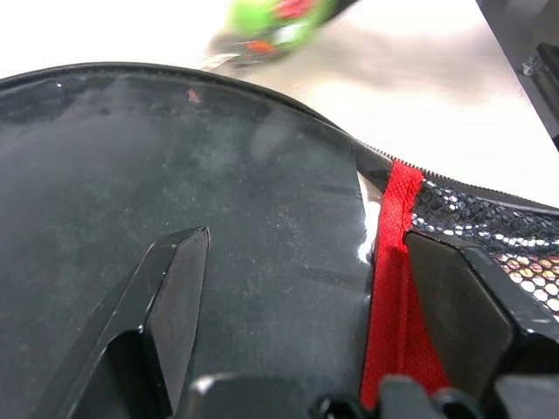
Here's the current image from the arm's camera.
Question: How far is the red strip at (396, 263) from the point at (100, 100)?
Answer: Around 13.0 cm.

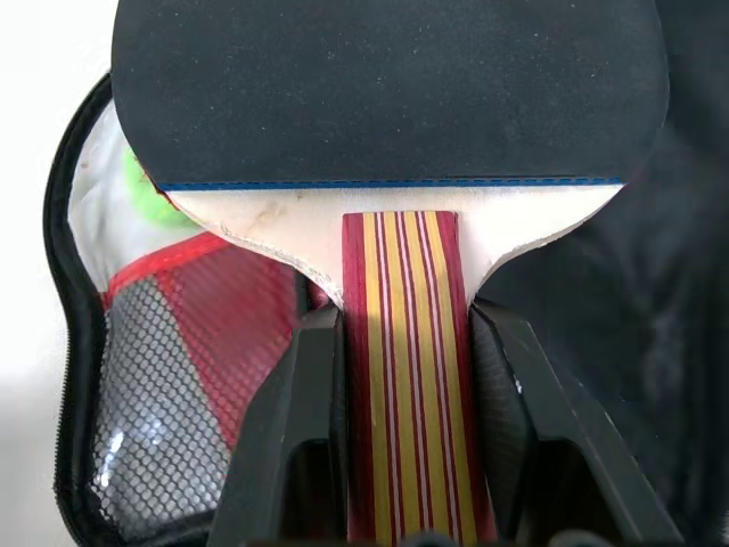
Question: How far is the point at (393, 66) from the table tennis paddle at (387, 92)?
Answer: Around 0.7 cm.

